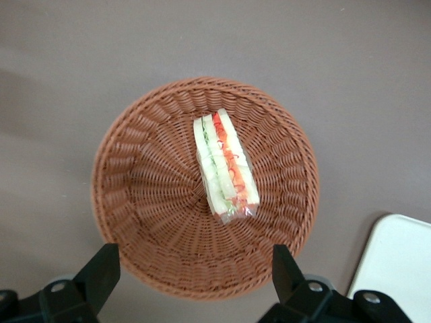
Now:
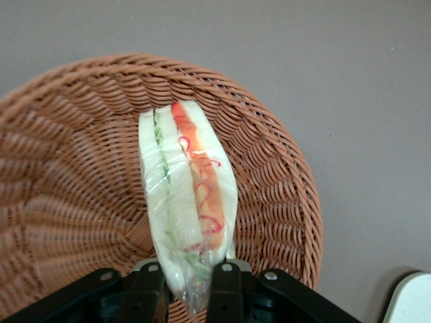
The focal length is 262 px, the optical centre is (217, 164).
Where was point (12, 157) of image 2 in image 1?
[127, 142]
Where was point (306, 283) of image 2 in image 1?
[309, 215]
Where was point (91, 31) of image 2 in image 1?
[165, 58]
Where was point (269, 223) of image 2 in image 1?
[284, 180]
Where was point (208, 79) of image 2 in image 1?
[245, 90]
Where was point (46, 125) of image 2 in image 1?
[146, 122]
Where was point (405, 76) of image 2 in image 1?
[381, 76]
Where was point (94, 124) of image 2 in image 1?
[171, 120]
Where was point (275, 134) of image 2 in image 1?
[287, 122]
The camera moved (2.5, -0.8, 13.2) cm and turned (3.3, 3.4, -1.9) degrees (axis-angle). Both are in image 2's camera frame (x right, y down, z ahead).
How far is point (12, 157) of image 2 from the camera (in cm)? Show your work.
Match in image 1: (127, 142)
Lens distortion: small
Corrected for the turn = (127, 142) rotated by (-3.3, -3.4, 1.9) degrees = (110, 154)
Shift in x = 110 - 12 = 98 px
Pixels from centre = 110 - 217 = -107 px
Depth = (focal length × move right - pixels from centre × move ahead) / shift = (262 × 2.5 - (-107) × 13.2) / 98 = (655 - (-1412.4)) / 98 = 2067.4 / 98 = 21.1 cm
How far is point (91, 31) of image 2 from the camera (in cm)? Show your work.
Match in image 1: (165, 58)
Lens distortion: small
Corrected for the turn = (165, 58) rotated by (-3.3, -3.4, 1.9) degrees = (153, 72)
Shift in x = 153 - 91 = 62 px
Pixels from centre = 153 - 217 = -64 px
Depth = (focal length × move right - pixels from centre × move ahead) / shift = (262 × 2.5 - (-64) × 13.2) / 62 = (655 - (-844.8)) / 62 = 1499.8 / 62 = 24.2 cm
